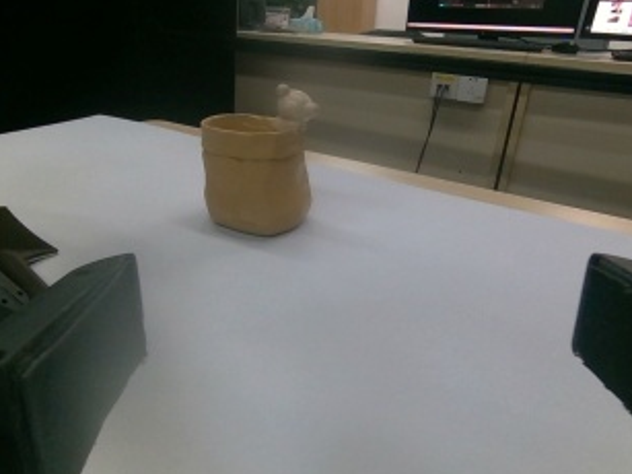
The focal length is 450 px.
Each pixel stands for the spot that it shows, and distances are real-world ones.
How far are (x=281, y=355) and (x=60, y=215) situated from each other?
0.244m

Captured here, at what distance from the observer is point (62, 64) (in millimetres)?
1051

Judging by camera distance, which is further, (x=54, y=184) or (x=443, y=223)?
(x=54, y=184)

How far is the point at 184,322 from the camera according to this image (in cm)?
24.5

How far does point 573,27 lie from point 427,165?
662mm

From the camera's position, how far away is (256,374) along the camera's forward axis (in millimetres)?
212

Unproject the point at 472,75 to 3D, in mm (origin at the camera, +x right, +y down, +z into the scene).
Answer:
(471, -487, 1345)

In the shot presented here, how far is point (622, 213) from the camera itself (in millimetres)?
1330

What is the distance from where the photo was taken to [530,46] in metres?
1.478

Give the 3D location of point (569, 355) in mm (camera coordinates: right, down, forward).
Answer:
(131, 61, 230)

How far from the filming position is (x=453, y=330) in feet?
0.811

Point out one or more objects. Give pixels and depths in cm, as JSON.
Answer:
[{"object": "cup", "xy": [256, 172], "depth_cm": 31.7}]

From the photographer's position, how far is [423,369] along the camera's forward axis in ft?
0.716

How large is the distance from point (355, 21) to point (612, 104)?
152.5 cm

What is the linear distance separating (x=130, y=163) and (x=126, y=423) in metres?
0.355

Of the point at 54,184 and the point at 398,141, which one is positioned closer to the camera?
the point at 54,184

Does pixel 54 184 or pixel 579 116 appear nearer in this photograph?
pixel 54 184

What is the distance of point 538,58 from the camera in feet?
4.096
